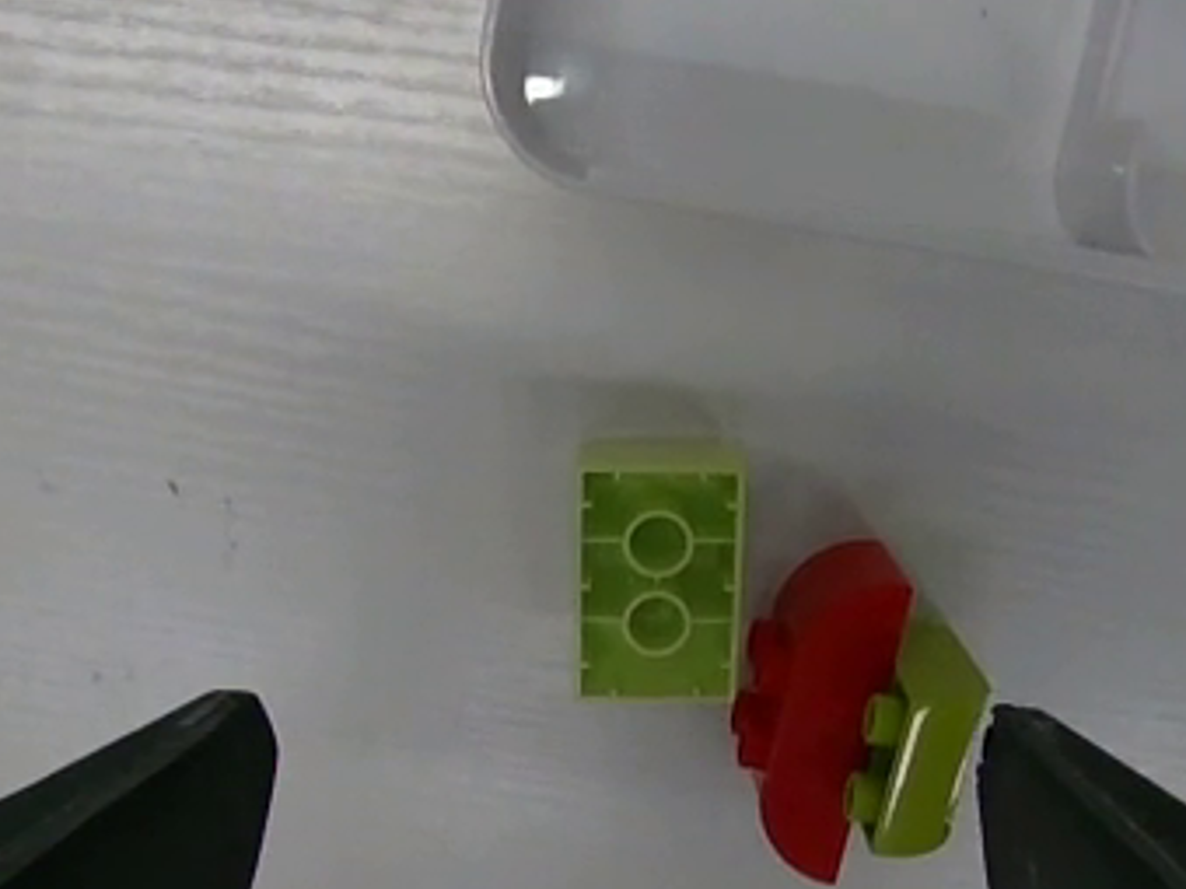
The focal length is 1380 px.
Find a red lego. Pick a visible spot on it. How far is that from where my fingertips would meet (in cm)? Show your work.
Where the fingertips would meet: at (608, 730), depth ≈ 14.9 cm
Red lego: at (823, 652), depth ≈ 25.6 cm
Ahead = object depth - fingertip depth = 25.6 - 14.9 = 10.7 cm
Right of the fingertips ≈ 3.6 cm
Down from the fingertips ≈ -0.2 cm
Straight-line distance = sqrt(ahead^2 + right^2 + down^2) = sqrt(10.7^2 + 3.6^2 + (-0.2)^2) = 11.3 cm
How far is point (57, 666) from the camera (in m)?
0.283
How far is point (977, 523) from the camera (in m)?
0.282
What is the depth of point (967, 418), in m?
0.276
